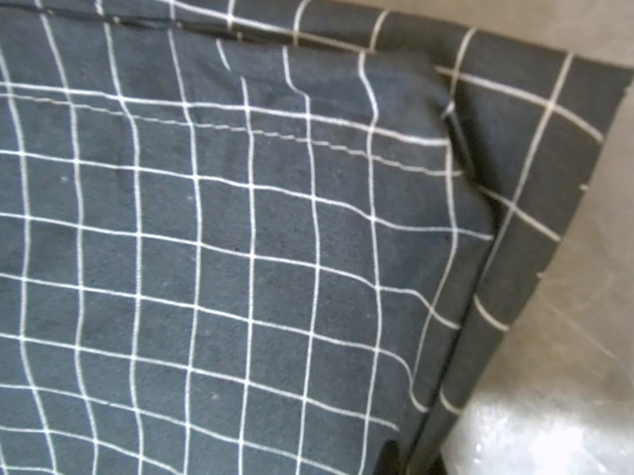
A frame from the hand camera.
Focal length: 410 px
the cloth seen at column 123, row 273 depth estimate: 5.2 inches
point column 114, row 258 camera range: 5.2 inches
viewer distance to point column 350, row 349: 4.2 inches
